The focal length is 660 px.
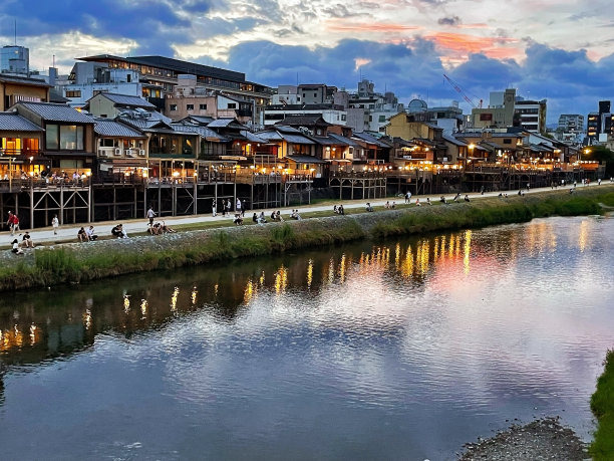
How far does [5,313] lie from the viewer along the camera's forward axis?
30.0 m

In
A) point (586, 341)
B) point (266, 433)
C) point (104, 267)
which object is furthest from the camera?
point (104, 267)

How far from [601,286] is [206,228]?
25104mm

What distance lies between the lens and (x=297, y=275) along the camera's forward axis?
40.9m

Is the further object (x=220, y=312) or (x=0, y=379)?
(x=220, y=312)

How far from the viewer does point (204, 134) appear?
6209 centimetres

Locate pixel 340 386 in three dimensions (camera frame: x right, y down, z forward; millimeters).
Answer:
(1167, 5399, 22875)

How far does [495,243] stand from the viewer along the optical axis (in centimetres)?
5584

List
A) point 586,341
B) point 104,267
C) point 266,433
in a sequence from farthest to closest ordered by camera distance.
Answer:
point 104,267 > point 586,341 > point 266,433

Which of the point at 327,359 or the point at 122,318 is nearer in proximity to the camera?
the point at 327,359

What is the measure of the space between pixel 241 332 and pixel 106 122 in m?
31.6

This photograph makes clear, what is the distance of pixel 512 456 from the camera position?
58.5 ft

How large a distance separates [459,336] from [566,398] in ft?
22.5

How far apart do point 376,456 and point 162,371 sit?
936 cm

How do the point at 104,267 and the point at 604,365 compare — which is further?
the point at 104,267

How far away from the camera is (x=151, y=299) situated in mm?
33844

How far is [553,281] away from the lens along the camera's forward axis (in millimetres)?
40125

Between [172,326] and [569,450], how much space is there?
686 inches

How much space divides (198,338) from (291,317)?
5.37 meters

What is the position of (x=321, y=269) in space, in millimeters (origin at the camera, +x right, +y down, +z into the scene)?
(949, 2552, 42969)

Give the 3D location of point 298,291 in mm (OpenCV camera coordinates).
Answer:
(-478, 3431, 36938)

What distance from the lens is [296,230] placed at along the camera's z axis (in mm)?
49406

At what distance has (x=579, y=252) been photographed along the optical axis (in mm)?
50594
